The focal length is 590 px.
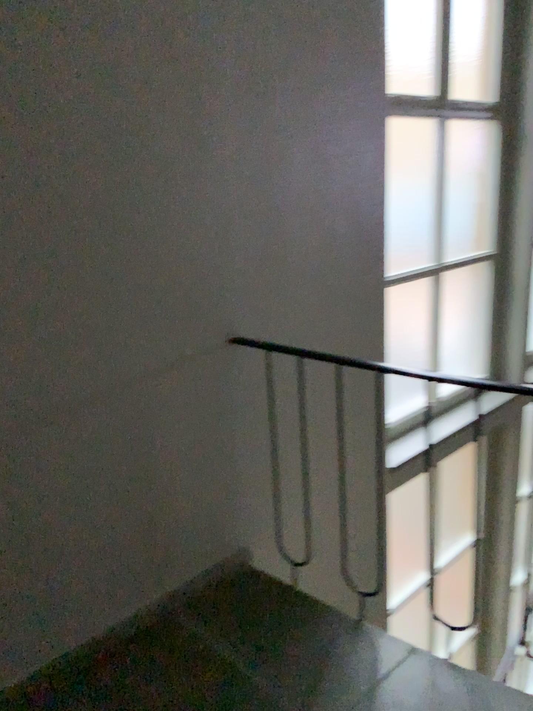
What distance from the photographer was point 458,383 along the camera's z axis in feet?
8.00

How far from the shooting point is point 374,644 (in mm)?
1869

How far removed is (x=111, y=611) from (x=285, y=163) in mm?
1643

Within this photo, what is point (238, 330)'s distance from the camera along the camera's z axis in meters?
2.12

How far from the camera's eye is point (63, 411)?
1703mm

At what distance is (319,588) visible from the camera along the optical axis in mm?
2469

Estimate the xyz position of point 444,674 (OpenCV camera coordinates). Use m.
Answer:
(0.53, 0.97, 1.76)

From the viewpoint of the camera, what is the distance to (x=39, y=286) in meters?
1.59

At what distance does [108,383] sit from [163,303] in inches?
12.1

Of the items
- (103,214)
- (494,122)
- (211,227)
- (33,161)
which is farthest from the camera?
(494,122)

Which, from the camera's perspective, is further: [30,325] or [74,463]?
[74,463]

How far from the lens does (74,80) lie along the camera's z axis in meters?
1.57

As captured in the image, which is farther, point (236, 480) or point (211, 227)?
point (236, 480)

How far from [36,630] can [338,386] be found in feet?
3.92

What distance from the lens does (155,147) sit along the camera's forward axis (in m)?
1.77

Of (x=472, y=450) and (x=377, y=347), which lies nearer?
(x=377, y=347)

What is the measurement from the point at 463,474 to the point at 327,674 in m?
2.77

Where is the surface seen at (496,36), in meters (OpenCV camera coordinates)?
(1.45, -1.95, 3.70)

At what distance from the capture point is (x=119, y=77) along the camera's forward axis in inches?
65.2

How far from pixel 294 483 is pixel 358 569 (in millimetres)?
421

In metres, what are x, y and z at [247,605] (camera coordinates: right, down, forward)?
(-0.06, 0.90, 2.07)

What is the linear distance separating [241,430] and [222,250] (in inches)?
26.5

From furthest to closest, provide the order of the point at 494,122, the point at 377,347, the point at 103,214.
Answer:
the point at 494,122
the point at 377,347
the point at 103,214
